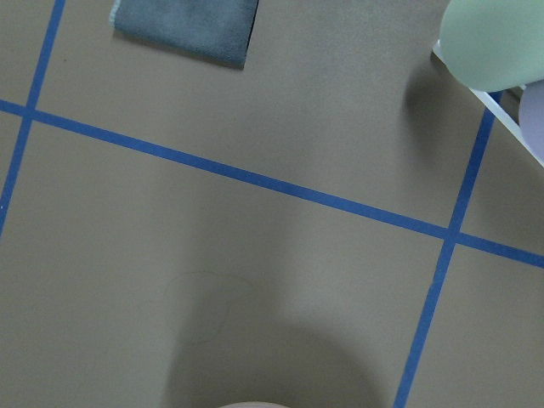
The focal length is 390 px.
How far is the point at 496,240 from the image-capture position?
0.333 metres

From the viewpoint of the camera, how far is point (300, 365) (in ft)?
1.147

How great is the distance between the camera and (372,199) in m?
0.342

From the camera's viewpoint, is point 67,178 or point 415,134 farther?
point 67,178

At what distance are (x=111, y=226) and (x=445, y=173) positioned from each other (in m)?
0.301

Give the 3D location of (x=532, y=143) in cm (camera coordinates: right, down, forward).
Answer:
(17.9, -4.1, 27.0)

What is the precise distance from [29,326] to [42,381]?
53mm

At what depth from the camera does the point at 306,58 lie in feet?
1.130

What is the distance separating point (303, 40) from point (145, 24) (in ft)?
0.456

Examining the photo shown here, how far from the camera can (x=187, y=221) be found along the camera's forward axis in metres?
0.356

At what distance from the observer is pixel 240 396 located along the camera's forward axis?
0.355 meters

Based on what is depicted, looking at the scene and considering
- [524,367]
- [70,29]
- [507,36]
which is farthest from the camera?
[70,29]

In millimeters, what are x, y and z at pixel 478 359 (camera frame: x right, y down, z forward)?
(176, 135, 336)

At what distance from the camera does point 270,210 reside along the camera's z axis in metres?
0.350

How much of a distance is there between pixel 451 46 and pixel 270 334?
0.270 meters

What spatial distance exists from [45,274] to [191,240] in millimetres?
144

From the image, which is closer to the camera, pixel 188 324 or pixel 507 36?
pixel 507 36

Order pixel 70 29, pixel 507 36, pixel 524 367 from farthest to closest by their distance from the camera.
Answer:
pixel 70 29, pixel 524 367, pixel 507 36

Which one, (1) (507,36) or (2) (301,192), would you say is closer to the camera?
(1) (507,36)

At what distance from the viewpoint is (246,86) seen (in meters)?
0.350

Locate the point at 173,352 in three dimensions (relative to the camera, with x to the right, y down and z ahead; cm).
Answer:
(-9.1, 13.7, 35.9)

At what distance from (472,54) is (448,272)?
178 millimetres

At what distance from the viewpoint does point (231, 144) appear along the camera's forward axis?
0.352 metres
